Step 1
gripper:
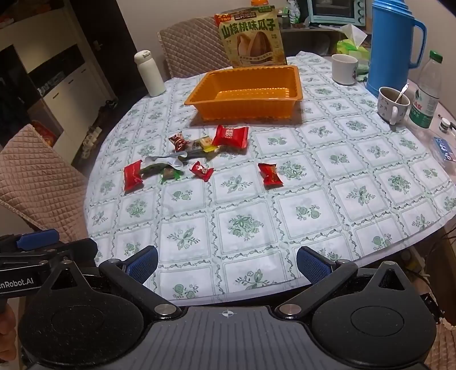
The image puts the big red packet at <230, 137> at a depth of 0.410 m.
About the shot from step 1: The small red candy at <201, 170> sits 0.398 m from the camera.
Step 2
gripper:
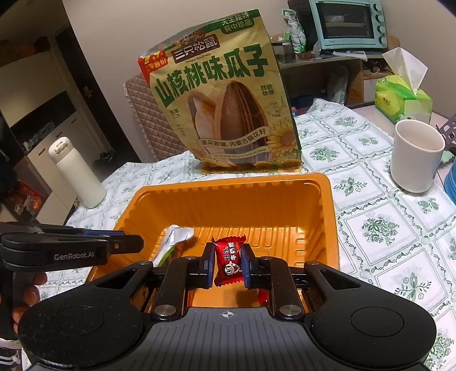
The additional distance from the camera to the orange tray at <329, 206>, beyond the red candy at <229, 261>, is 0.060 m.
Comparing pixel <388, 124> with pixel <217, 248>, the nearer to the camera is pixel <217, 248>.
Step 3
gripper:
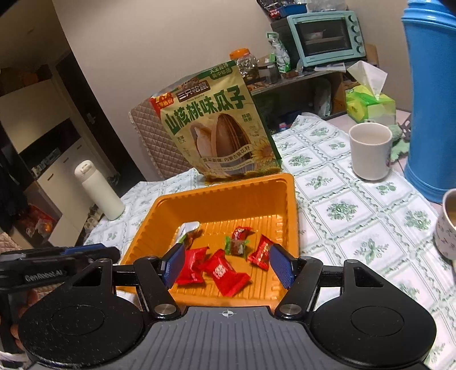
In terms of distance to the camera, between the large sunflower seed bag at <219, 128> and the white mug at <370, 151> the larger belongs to the large sunflower seed bag.
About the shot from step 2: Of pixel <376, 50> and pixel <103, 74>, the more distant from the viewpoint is pixel <103, 74>.
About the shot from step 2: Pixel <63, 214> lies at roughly 1.786 m from the camera.
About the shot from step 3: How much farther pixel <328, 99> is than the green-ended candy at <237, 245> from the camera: 0.701 m.
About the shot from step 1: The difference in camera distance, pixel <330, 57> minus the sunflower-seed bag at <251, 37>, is 0.165 m.
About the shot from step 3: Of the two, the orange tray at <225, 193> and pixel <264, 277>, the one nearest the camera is pixel <264, 277>.
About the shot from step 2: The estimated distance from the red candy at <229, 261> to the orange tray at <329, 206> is 0.120 m.
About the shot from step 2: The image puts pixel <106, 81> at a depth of 0.970 m.
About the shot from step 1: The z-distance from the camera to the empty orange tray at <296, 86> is 0.433 m.
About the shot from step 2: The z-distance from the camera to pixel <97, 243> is 0.134 m.
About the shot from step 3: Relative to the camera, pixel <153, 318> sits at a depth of 0.053 m.
